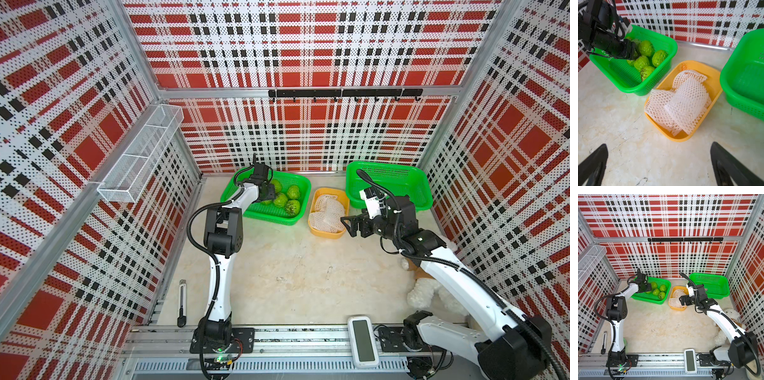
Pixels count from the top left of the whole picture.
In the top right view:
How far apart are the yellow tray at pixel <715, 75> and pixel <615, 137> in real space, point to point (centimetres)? 38.3 cm
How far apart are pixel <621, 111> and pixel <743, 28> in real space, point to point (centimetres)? 56.2 cm
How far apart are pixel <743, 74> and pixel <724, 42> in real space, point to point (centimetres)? 19.0 cm
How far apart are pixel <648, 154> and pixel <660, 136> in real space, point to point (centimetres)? 6.3 cm
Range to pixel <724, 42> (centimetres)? 50.8 cm
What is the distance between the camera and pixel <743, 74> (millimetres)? 397 mm
